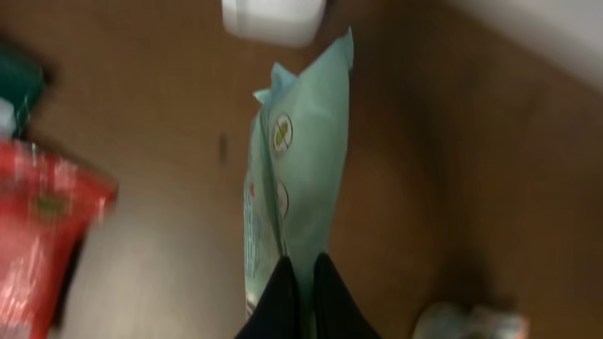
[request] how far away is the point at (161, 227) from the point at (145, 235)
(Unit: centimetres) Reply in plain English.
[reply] A straight line from the point at (145, 235) to the point at (161, 227) would be 1.6 centimetres long.
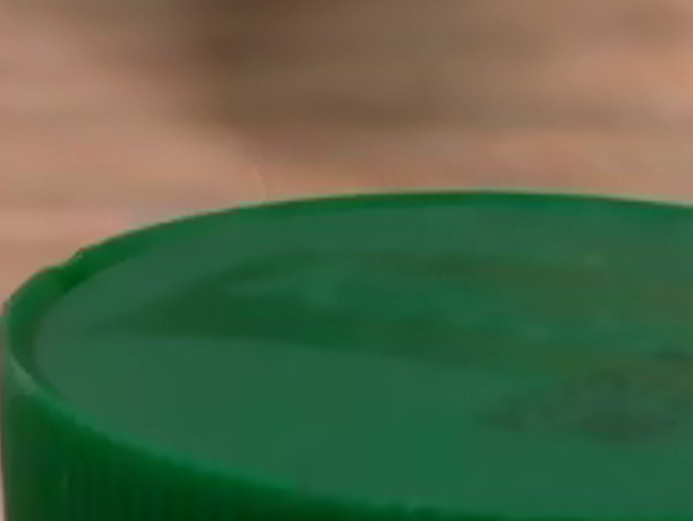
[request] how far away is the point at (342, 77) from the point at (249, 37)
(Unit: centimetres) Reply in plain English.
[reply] A straight line from the point at (249, 37) to the point at (342, 77) would be 2.0 centimetres long.
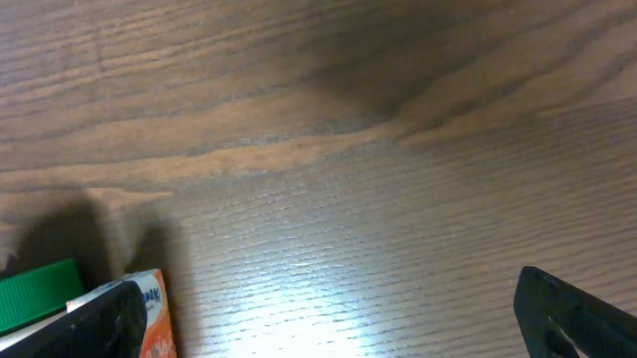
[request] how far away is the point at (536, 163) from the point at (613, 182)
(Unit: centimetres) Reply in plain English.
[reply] A straight line from the point at (613, 182) to the point at (536, 163) would be 4.2 centimetres long.
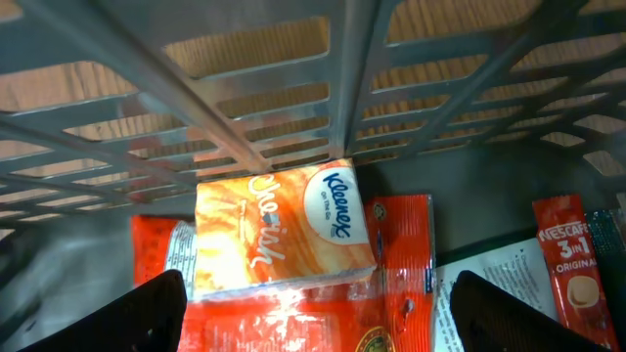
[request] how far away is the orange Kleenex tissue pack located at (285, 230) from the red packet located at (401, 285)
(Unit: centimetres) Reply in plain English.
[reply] A straight line from the red packet located at (401, 285) to the orange Kleenex tissue pack located at (285, 230) would be 7.3 centimetres long.
